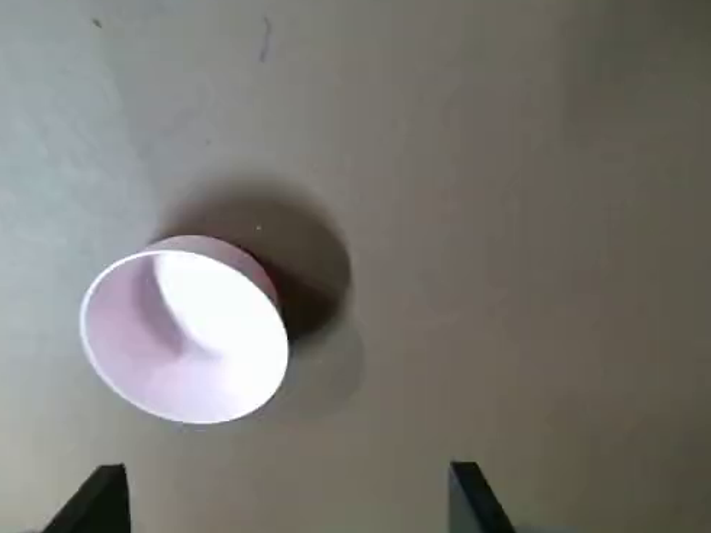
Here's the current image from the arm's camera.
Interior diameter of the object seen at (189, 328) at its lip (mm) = 108
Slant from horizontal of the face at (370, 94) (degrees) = 0
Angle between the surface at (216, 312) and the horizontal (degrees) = 2
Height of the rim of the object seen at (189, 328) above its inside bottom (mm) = 45
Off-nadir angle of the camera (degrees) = 29
